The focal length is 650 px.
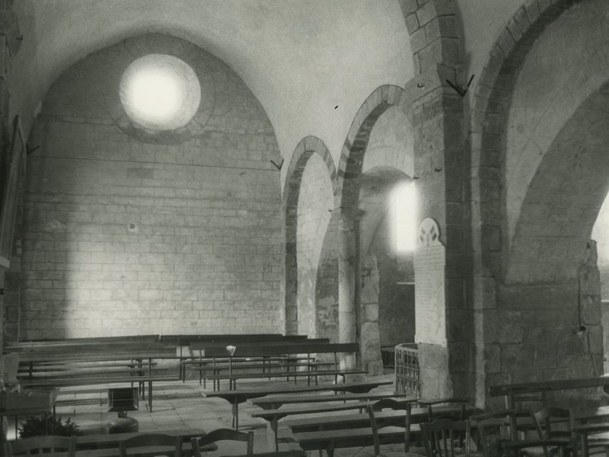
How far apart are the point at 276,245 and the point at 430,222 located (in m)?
6.40

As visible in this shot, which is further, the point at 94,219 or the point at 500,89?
the point at 94,219

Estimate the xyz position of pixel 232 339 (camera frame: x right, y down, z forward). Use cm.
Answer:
(-120, 184, 1069)

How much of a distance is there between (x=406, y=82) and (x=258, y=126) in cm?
578

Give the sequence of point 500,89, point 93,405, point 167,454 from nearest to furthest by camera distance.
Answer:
point 167,454
point 500,89
point 93,405

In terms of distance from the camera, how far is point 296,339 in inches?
417

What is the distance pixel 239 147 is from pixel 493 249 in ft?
23.8

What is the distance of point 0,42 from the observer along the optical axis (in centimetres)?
530

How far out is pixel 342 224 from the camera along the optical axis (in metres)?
10.0

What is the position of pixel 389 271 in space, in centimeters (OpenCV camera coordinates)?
(177, 91, 1349)

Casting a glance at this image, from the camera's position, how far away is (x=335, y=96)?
33.2ft

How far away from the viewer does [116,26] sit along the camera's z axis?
441 inches

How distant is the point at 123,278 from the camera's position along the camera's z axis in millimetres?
11620

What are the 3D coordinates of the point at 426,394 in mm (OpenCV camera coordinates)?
(1259, 1714, 6657)

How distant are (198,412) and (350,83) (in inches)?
201

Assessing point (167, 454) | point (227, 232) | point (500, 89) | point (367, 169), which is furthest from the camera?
point (227, 232)

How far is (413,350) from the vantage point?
7938 mm

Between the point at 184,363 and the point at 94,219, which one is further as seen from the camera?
the point at 94,219

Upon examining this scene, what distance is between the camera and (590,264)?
6.89 meters

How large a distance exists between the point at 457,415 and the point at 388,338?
25.9ft

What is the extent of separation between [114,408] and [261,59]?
6.67 m

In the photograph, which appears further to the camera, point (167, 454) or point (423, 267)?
point (423, 267)

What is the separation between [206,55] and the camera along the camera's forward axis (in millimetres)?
12565
